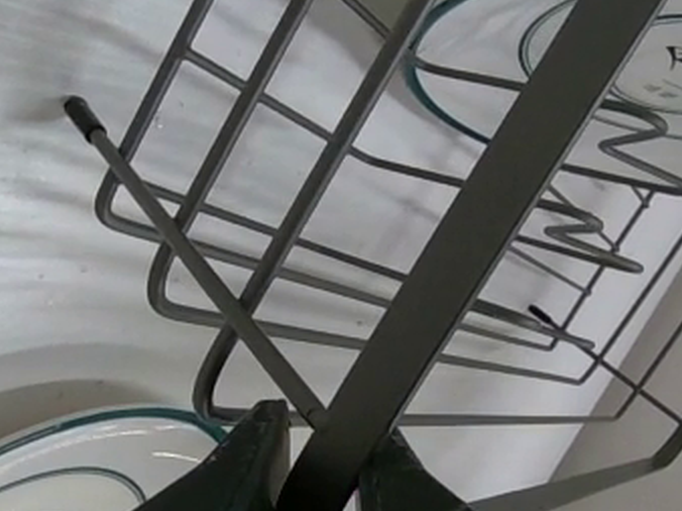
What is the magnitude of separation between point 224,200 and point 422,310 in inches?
5.46

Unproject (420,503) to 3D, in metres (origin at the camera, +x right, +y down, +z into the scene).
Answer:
(0.009, 0.029, 0.091)

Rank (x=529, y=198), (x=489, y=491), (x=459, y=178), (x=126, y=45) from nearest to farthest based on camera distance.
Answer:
(x=529, y=198) < (x=126, y=45) < (x=459, y=178) < (x=489, y=491)

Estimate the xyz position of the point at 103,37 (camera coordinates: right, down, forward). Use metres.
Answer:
(-0.053, -0.048, 0.181)

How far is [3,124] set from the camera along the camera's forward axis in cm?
17.3

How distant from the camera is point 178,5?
19.2cm

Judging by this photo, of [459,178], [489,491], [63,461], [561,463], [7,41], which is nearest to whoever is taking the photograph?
[7,41]

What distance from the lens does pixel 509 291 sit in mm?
414

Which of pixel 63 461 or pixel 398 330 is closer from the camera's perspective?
pixel 398 330

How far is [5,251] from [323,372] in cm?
17.1

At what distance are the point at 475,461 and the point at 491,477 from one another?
8.0 centimetres

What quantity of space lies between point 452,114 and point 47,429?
165mm

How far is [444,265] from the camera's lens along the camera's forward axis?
0.355ft

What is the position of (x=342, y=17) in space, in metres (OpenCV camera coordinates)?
(0.000, -0.068, 0.234)

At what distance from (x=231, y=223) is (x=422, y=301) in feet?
0.47

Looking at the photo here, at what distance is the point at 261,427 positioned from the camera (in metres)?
0.12

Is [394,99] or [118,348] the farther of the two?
[394,99]

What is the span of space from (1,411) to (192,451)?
3.36 inches

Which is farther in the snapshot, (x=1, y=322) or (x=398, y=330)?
(x=1, y=322)

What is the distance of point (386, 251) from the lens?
0.32 m

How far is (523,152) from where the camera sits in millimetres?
104

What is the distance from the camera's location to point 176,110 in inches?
8.15

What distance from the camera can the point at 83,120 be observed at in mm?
179
